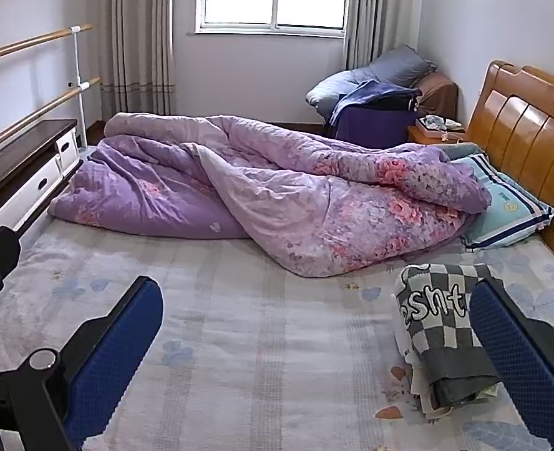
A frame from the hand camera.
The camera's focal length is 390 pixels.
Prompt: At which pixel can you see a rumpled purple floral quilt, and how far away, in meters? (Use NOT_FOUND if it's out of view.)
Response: (276,192), 1.25 meters

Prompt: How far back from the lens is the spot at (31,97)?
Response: Somewhere near 2.23 meters.

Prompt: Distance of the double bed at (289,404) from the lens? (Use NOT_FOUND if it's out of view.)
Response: 0.75 meters from the camera.

